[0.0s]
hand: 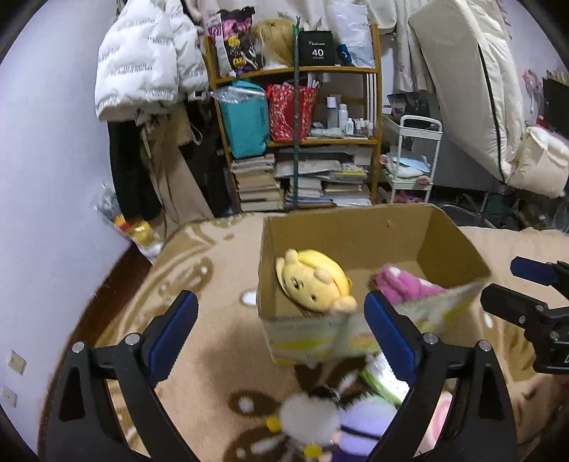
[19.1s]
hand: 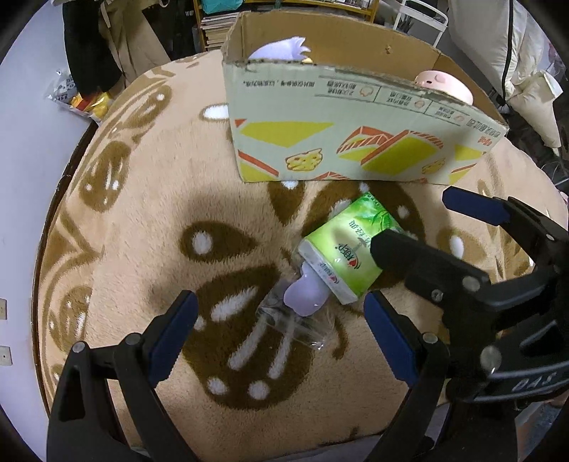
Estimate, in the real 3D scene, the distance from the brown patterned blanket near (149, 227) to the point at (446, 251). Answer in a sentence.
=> In the real scene, the brown patterned blanket near (149, 227) and the point at (446, 251) are separated by 29.0 cm, point to point.
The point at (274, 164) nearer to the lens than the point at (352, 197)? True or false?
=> True
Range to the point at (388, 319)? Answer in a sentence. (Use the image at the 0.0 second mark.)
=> Measured from the camera, the point at (388, 319) is 8.1 cm away.
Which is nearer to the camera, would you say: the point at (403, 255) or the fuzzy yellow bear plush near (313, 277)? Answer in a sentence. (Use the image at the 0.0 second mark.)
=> Between the point at (403, 255) and the fuzzy yellow bear plush near (313, 277), the lens is nearest to the fuzzy yellow bear plush near (313, 277).
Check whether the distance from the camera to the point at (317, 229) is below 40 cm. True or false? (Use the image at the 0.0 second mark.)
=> True
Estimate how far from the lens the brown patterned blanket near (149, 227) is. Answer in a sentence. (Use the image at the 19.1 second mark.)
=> The distance between the lens and the brown patterned blanket near (149, 227) is 17.1 cm.
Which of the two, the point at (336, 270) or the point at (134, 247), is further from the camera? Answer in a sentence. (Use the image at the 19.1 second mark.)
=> Between the point at (336, 270) and the point at (134, 247), the object deeper in the scene is the point at (134, 247).
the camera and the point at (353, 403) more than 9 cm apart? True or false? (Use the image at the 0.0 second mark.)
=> True
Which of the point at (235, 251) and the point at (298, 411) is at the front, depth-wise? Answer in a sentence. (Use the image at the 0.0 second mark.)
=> Weighing the point at (235, 251) against the point at (298, 411) for camera distance, the nearer is the point at (298, 411).
